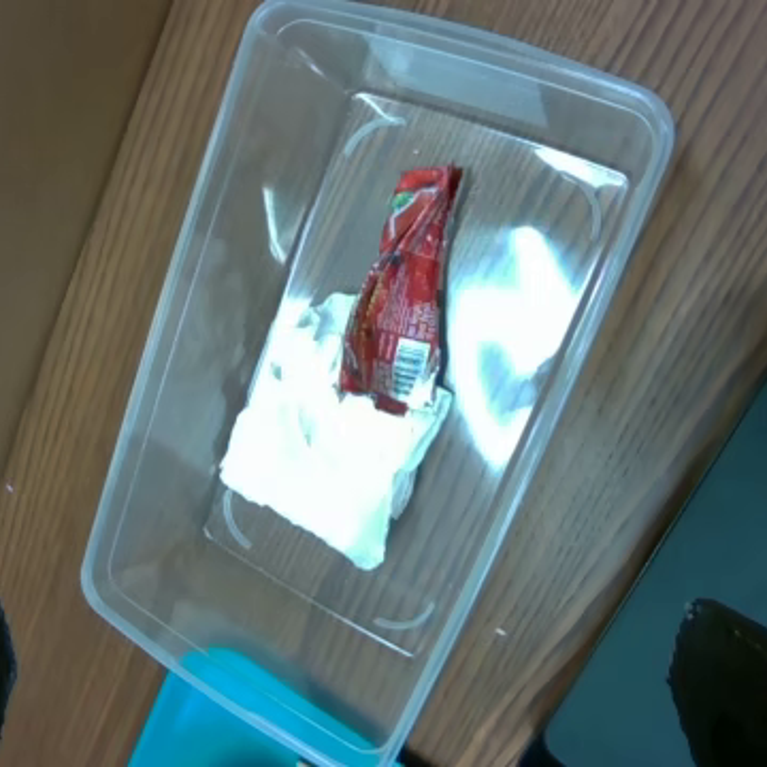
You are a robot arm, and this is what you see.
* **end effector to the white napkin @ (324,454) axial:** 0.28 metres
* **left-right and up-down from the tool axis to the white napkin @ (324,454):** 0.01 metres left / 0.14 metres down
